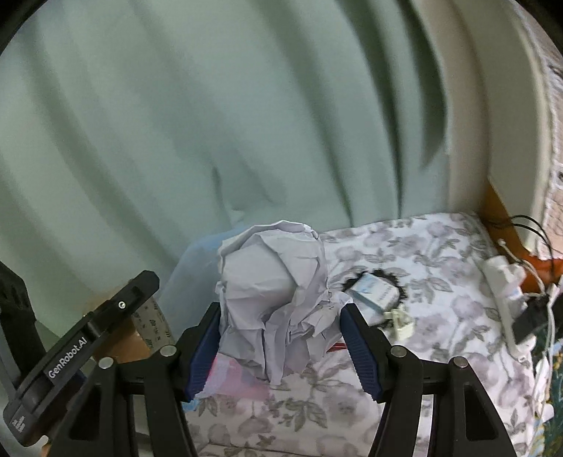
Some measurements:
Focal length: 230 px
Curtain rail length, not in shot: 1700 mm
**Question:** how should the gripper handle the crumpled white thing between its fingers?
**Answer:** Grip it gently, since it looks thin and would squash easily.

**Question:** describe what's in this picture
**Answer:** A black two-fingered gripper is at a crumpled white item above a floral-patterned surface, with a pale green curtain behind, some small items beyond it and a white power strip with cables on the right.

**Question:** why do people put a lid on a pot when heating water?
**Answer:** It keeps the heat in, so the water boils sooner.

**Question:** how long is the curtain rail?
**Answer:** The curtain rail is 1700 mm long.

**Question:** Camera-to-point at [398, 322] range? A rough figure will do. Say it as you would aloud.
**Answer:** Twenty-seven centimetres

**Question:** Need the farther of point [129, 252] and the flowered cloth at [443, 318] from the camera.
**Answer:** Point [129, 252]

